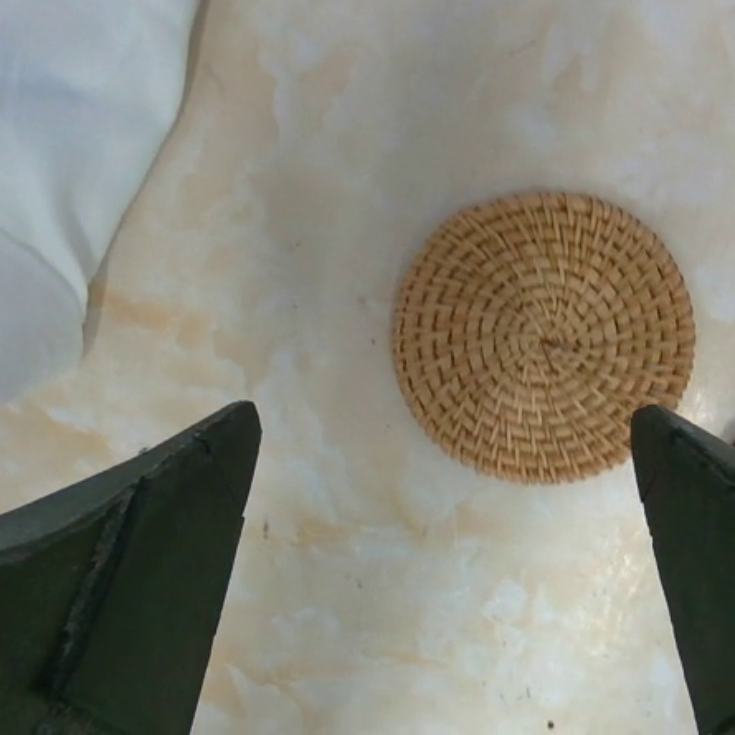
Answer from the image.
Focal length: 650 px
In this image, how far are the gripper's fingertips from the tan woven coaster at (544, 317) in mm?
73 millimetres
State whether the white cloth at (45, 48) appears left or right of the gripper.
left
With 50 millimetres more along my pointing direction, would I still be short of the white cloth?
yep
